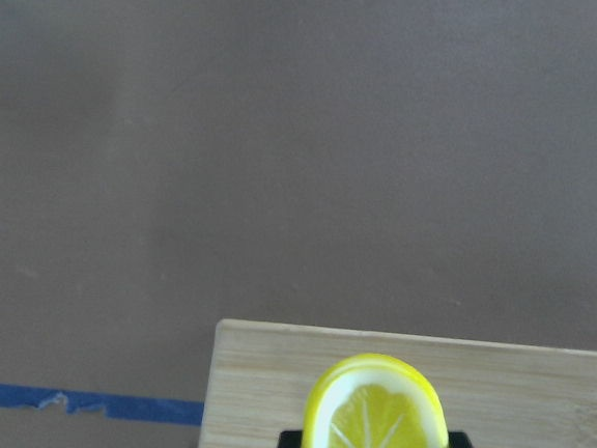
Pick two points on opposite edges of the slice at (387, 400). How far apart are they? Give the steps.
Actual size ≈ 3.8 cm
Edge pixels: (308, 400), (438, 400)
Size in the image = 438 − 308 = 130 px
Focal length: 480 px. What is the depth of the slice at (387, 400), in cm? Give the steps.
Depth = focal length × actual size ÷ size in the image = 480 × 3.8 ÷ 130 = 14.0 cm
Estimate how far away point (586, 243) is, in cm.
22.7
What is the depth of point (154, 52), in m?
0.272
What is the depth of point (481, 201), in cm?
23.6
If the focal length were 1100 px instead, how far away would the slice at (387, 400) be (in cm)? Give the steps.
Depth = focal length × actual size ÷ size in the image = 1100 × 3.8 ÷ 130 = 32.2 cm
